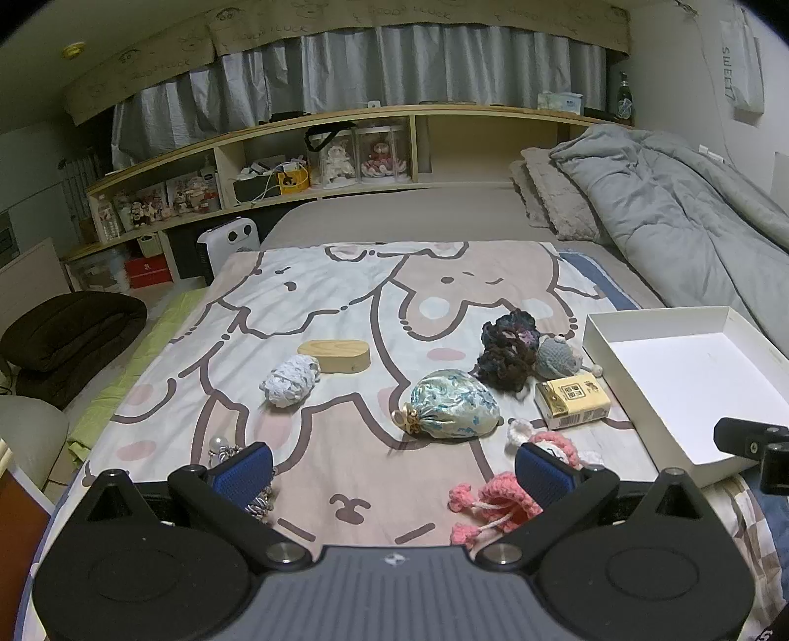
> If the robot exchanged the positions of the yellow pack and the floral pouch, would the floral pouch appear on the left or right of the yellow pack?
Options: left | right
right
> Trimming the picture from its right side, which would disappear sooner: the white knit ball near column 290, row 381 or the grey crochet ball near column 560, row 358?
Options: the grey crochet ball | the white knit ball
the grey crochet ball
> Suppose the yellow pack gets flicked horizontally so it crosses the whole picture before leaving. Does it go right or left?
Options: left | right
left
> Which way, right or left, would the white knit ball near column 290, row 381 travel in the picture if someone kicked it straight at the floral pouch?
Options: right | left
right
